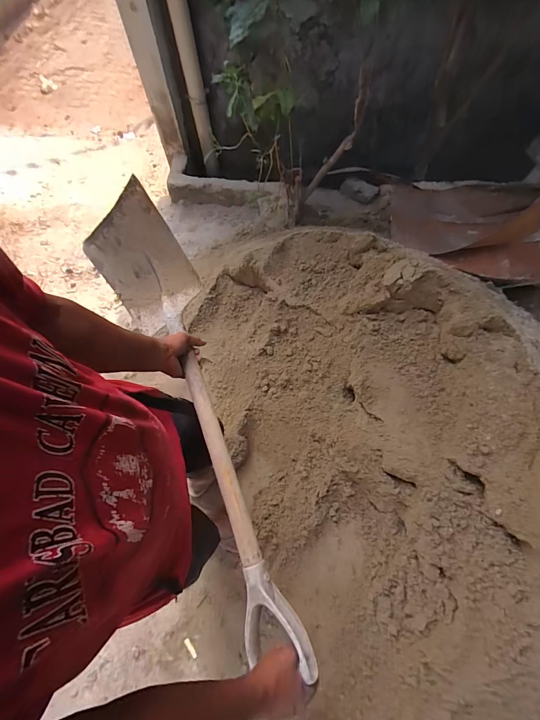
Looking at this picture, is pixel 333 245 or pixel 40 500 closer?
pixel 40 500

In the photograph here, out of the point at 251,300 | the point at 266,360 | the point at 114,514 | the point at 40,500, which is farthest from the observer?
the point at 251,300

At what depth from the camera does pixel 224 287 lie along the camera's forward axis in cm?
163.3

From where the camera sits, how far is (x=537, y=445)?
36.02 inches

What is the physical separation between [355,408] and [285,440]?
30.5 cm

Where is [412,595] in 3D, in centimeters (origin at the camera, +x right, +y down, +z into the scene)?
(44.0, 72.7, 107.2)

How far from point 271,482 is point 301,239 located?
103.4 cm

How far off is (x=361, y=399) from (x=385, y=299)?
0.350 m

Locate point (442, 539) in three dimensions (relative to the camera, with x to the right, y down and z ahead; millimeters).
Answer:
(511, 529, 1027)

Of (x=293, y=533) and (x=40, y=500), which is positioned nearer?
(x=40, y=500)

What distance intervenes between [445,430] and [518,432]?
18.5cm

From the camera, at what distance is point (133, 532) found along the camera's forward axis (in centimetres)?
32.8

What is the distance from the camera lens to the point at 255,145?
1588 millimetres

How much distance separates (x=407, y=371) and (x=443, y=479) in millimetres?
354

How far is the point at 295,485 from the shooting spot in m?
1.283

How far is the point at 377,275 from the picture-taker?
48.77 inches

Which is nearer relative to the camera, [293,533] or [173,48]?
[293,533]

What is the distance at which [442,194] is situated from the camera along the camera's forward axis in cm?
170.2

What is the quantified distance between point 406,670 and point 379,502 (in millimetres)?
451

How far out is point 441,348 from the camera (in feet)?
3.740

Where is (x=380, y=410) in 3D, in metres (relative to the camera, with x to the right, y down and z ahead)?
(0.369, 0.169, 1.166)

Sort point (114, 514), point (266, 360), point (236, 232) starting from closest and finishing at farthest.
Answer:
point (114, 514) < point (266, 360) < point (236, 232)

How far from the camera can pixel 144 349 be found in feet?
1.951
